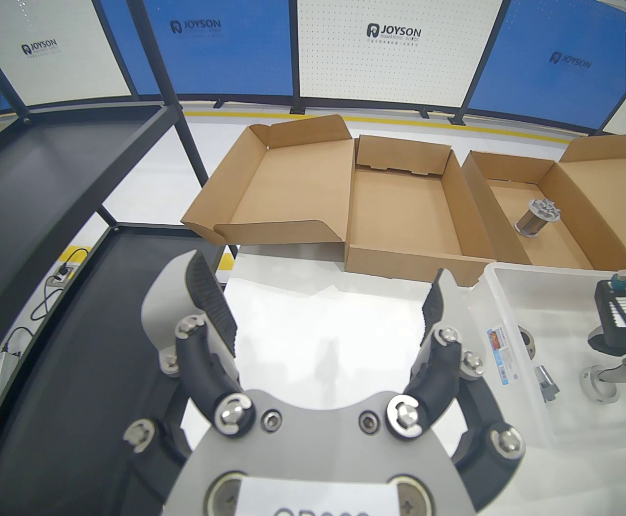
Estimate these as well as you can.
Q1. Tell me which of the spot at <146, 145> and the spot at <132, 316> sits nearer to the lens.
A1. the spot at <146, 145>

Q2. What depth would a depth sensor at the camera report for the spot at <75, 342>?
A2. 49.8 centimeters

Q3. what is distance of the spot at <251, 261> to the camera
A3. 39.6 centimeters

